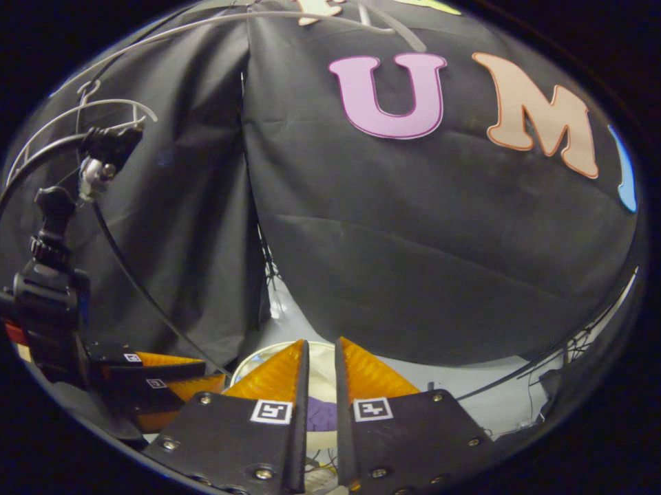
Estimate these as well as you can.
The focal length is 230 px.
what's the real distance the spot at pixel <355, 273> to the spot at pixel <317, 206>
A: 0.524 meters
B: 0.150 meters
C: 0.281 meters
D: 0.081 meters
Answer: C
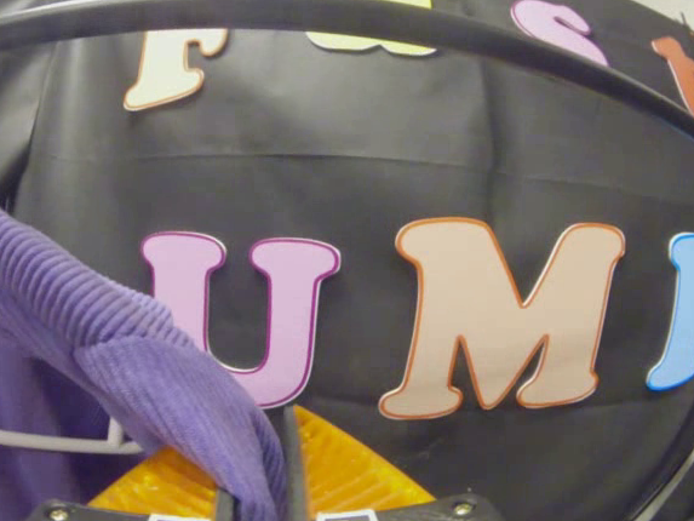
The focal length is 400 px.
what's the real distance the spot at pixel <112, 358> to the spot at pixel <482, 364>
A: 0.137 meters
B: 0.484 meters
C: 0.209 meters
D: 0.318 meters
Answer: B
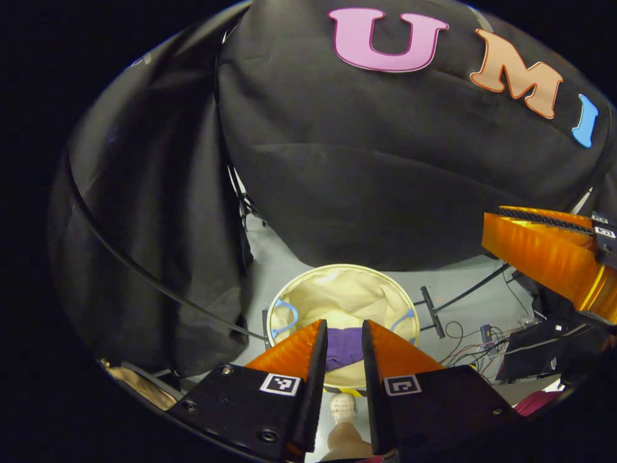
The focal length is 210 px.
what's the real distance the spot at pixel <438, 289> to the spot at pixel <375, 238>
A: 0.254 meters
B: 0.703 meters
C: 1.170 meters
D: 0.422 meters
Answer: D
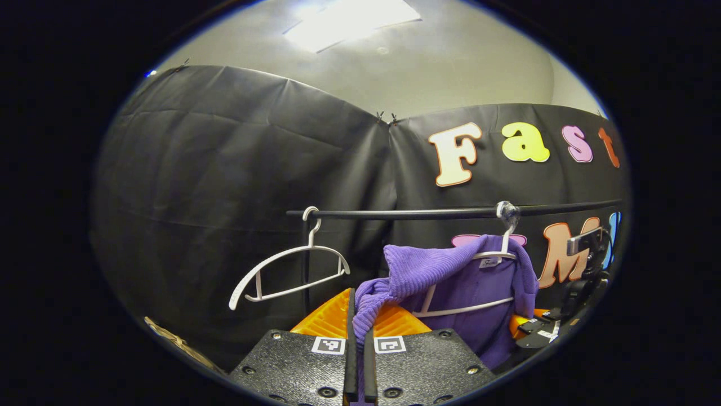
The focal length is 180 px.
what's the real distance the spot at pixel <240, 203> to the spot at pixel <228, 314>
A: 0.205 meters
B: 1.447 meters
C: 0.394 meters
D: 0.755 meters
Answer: C
